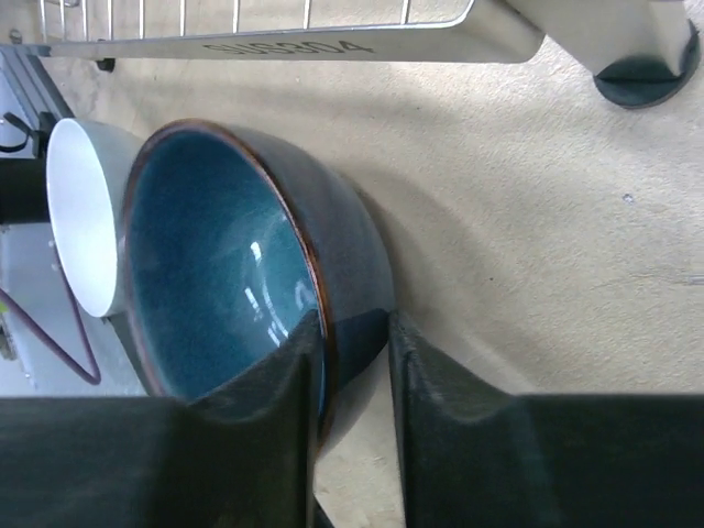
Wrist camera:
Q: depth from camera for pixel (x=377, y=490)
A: Around 8 in.
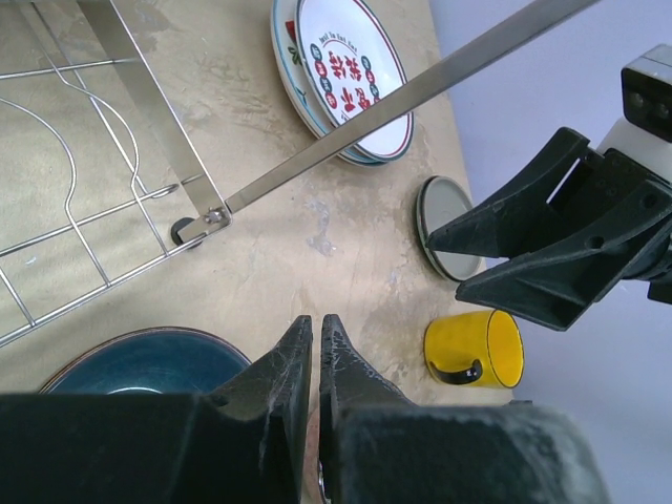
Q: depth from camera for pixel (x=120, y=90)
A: Around 12 in.
